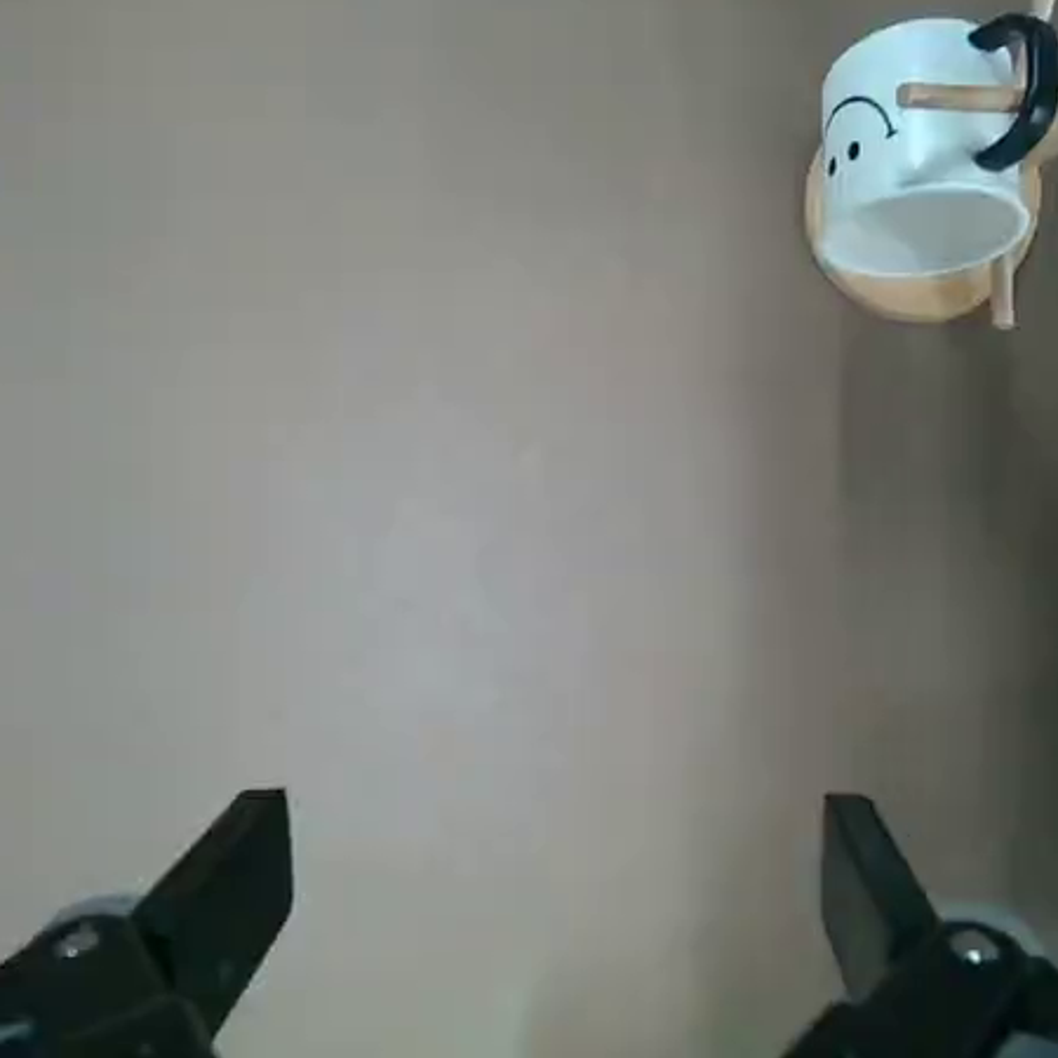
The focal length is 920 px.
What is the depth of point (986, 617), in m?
0.637
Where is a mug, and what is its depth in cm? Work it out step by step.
Location: (922, 193)
Endpoints: (940, 19), (940, 273)
Span in pixels = 273 - 19 = 254 px
Actual span: about 11.9 cm
Distance = focal length * actual span / span in pixels = 920 * 11.9 / 254 = 43.1 cm
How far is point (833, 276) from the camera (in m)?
0.600
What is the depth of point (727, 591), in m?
0.634
